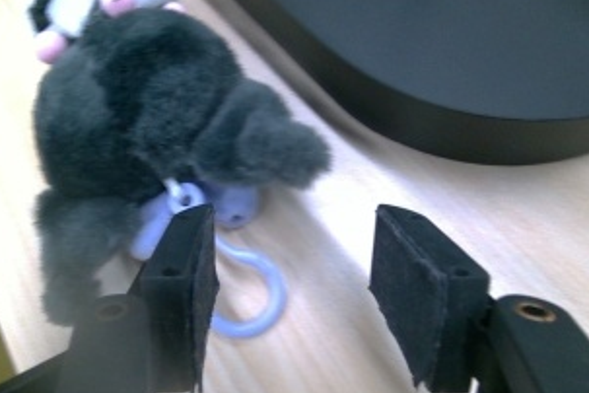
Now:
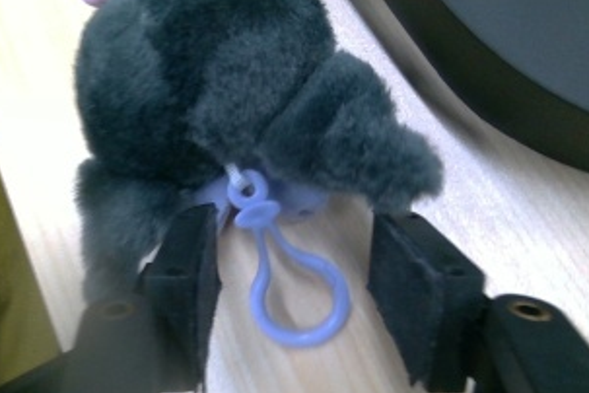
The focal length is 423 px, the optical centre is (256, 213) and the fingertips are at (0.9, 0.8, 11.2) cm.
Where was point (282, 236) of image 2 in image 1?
[221, 239]
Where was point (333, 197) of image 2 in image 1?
[260, 202]
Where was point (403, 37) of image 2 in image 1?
[304, 78]
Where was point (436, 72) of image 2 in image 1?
[333, 100]
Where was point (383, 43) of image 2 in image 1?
[291, 84]
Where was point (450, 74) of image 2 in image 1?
[343, 100]
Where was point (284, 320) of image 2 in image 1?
[229, 313]
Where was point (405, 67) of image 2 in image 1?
[309, 99]
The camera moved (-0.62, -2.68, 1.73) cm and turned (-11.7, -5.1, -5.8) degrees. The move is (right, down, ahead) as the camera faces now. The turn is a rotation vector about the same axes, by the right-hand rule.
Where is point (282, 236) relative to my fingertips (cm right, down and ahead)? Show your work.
In image 1: (221, 239)
Lens distortion: small
Corrected for the turn = (221, 239) rotated by (11.7, 5.1, 5.8) degrees = (261, 151)
Disparity in y = 151 - 236 = -85 px
Pixels from centre = 151 - 213 = -62 px
Depth = (focal length × move down - pixels from centre × move ahead) / disparity = (423 × (-2.68) - (-62) × 1.73) / (-85) = (-1133.64 - (-107.26)) / (-85) = -1026.38 / (-85) = 12.1 cm
Right of the camera = (x - centre x) × depth / focal length = (282 - 256) × 12.1 / 423 = 0.7 cm
Down from the camera = (y - centre y) × depth / focal length = (236 - 213) × 12.1 / 423 = 0.7 cm
From the fingertips = (right, down, depth) - fingertips = (0.7, 0.7, 12.1) - (0.9, 0.8, 11.2) = (-0.2, -0.1, 0.9) cm
Between the fingers? maybe
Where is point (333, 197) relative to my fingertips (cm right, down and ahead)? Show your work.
In image 1: (260, 202)
Lens distortion: small
Corrected for the turn = (260, 202) rotated by (11.7, 5.1, 5.8) degrees = (304, 116)
Disparity in y = 116 - 197 = -81 px
Pixels from centre = 116 - 213 = -97 px
Depth = (focal length × move down - pixels from centre × move ahead) / disparity = (423 × (-2.68) - (-97) × 1.73) / (-81) = (-1133.64 - (-167.81)) / (-81) = -965.83 / (-81) = 11.9 cm
Right of the camera = (x - centre x) × depth / focal length = (333 - 256) × 11.9 / 423 = 2.2 cm
Down from the camera = (y - centre y) × depth / focal length = (197 - 213) × 11.9 / 423 = -0.5 cm
From the fingertips = (right, down, depth) - fingertips = (2.2, -0.5, 11.9) - (0.9, 0.8, 11.2) = (1.3, -1.3, 0.7) cm
Between the fingers? maybe
